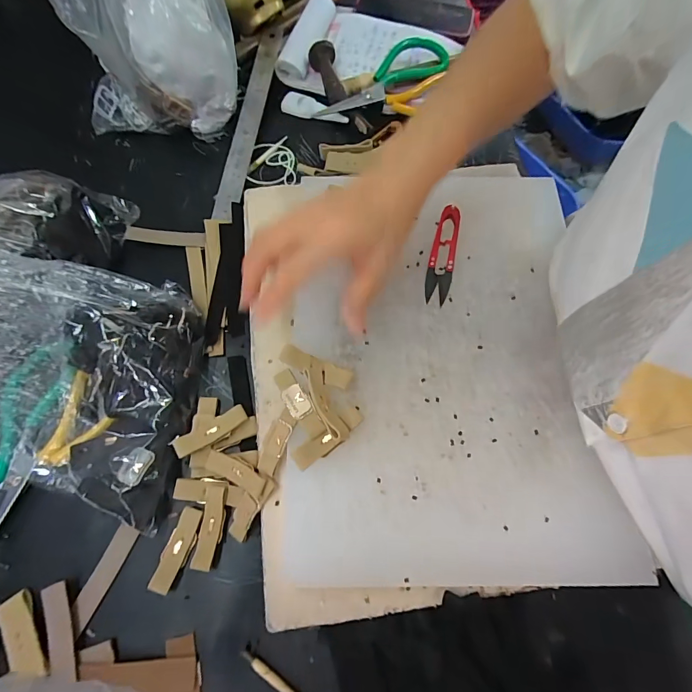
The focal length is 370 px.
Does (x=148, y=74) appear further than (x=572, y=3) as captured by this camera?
Yes

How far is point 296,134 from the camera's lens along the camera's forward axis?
18.18 inches

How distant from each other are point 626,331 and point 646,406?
1.78 inches

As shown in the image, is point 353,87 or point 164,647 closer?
point 164,647

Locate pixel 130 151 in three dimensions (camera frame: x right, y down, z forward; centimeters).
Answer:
(-25.9, -23.4, 44.6)

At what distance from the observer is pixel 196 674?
10.34 inches

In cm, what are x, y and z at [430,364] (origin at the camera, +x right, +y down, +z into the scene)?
(7.0, 1.5, 30.7)

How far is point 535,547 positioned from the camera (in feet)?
0.845

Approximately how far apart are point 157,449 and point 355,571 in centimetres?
17.9

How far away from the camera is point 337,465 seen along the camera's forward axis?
275 millimetres

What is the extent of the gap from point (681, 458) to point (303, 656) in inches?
10.97

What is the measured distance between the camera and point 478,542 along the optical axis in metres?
0.259

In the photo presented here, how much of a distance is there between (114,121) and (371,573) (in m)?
0.553

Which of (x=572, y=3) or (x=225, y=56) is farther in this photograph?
(x=225, y=56)

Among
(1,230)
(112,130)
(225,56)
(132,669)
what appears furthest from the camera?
(112,130)

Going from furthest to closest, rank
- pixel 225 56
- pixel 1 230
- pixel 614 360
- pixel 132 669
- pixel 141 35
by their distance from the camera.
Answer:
1. pixel 225 56
2. pixel 141 35
3. pixel 1 230
4. pixel 132 669
5. pixel 614 360

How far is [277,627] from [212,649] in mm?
58

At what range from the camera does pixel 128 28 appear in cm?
36.5

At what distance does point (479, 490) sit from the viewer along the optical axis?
0.271 metres

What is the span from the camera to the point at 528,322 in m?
0.321

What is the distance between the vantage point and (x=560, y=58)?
0.829 ft

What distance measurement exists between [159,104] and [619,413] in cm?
53.4

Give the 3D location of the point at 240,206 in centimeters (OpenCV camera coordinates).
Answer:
(-11.5, -15.3, 40.5)
